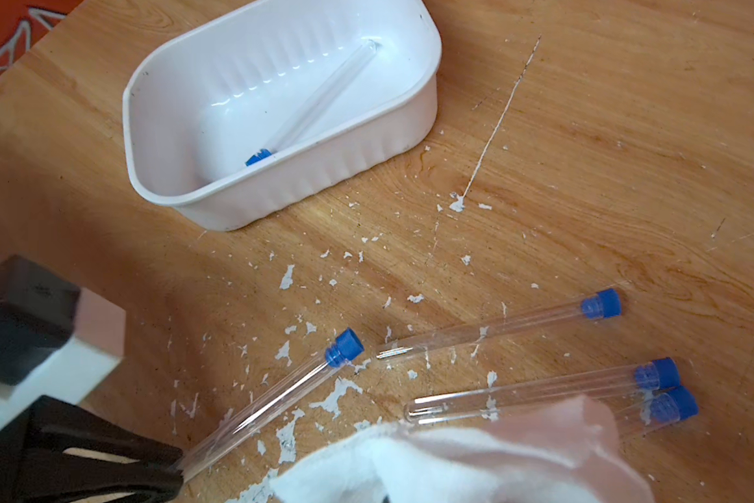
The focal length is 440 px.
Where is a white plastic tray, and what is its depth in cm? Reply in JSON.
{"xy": [213, 91], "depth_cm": 41.2}
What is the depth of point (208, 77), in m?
0.403
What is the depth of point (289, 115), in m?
0.400
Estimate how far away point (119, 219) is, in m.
0.393
